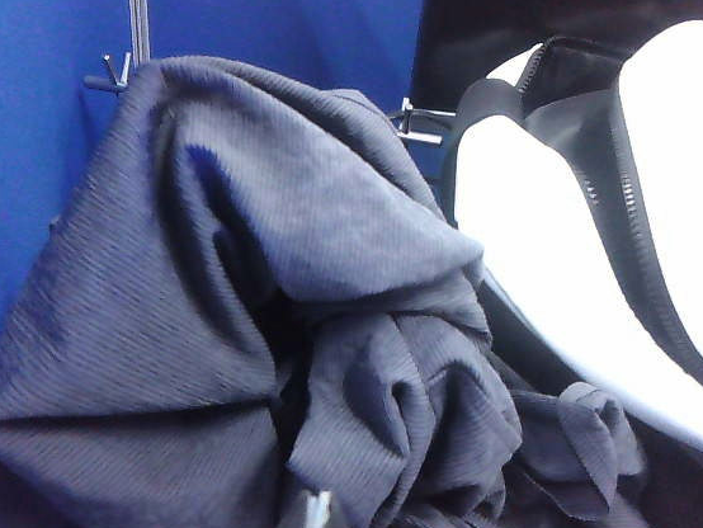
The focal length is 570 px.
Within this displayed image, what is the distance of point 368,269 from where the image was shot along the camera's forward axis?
0.557 ft

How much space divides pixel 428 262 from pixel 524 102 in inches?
7.79

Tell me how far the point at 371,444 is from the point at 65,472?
8.2 centimetres

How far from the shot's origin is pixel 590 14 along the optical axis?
39.7cm

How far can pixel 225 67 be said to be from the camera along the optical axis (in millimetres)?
178

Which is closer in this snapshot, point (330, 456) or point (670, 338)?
point (330, 456)

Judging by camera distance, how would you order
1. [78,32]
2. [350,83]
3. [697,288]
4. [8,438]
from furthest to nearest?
1. [350,83]
2. [78,32]
3. [697,288]
4. [8,438]

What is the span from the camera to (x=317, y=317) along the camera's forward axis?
191mm

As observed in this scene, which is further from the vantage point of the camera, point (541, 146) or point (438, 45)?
point (438, 45)

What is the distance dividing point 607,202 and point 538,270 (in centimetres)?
6.6

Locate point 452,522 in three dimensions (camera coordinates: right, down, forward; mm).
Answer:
(35, 91, 201)

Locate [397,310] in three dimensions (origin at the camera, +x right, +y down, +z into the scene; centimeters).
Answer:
(1.5, 1.5, 18.6)

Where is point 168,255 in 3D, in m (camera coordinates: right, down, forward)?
(-0.050, -0.002, 0.161)

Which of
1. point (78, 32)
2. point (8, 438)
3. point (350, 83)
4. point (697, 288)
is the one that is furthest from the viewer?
point (350, 83)

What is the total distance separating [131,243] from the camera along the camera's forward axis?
0.514 feet

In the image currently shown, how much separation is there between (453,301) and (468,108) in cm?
14.7

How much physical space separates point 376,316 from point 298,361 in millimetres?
41

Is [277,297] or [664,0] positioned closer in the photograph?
[277,297]

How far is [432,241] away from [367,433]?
6.4 cm

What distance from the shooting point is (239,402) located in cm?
18.3

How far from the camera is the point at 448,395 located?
19.1 cm

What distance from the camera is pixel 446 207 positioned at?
26.4cm

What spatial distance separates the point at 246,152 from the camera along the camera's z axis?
165mm
